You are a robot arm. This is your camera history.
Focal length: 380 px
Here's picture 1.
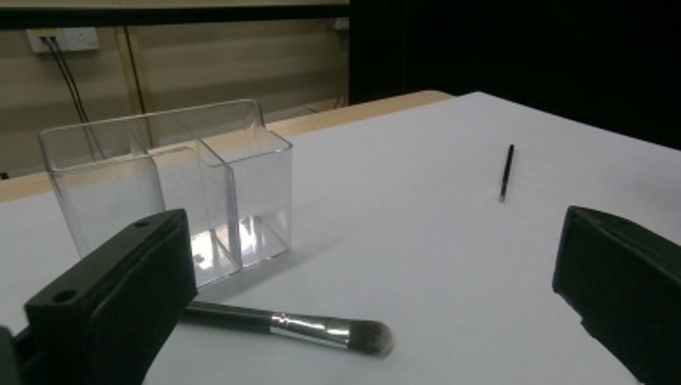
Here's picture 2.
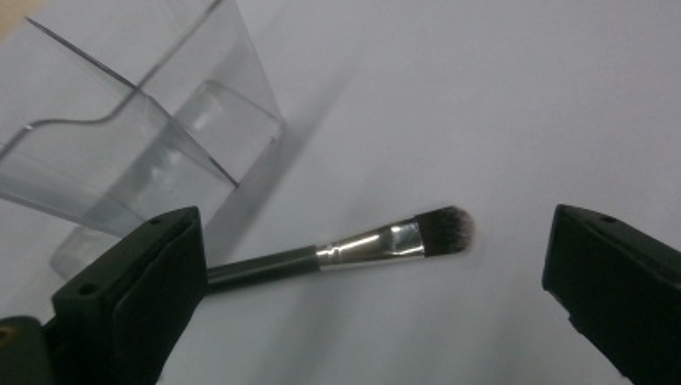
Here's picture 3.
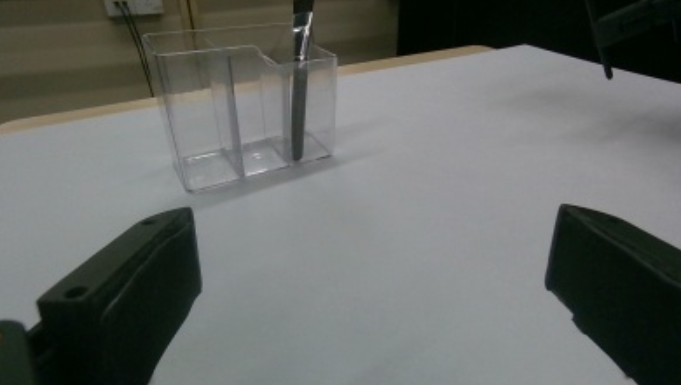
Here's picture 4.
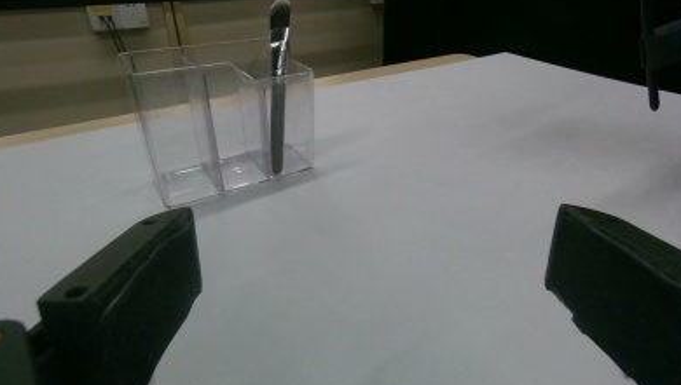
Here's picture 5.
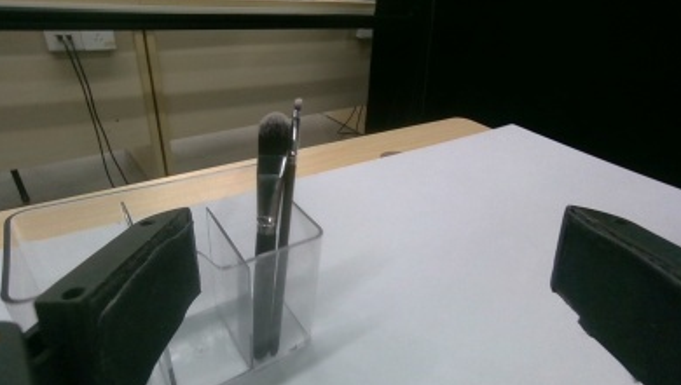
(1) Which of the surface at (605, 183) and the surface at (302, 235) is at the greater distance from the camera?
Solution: surface at (605, 183)
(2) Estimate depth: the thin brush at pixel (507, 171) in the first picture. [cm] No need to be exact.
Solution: 41
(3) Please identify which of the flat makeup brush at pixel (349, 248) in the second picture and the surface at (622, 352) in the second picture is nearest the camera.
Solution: surface at (622, 352) in the second picture
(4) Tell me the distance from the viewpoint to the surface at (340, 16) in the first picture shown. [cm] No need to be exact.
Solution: 131
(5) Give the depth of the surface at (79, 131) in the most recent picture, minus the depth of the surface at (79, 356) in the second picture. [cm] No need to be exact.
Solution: 113
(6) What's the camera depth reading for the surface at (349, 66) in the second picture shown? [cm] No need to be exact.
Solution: 20
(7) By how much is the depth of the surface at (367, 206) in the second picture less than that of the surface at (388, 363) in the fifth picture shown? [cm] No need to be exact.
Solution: 5
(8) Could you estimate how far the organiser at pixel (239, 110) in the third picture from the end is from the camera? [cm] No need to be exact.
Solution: 26
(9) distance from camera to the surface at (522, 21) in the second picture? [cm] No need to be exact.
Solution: 20
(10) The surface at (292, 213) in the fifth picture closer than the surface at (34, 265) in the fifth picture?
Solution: nope
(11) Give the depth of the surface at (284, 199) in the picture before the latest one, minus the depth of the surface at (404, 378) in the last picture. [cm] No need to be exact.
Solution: 7
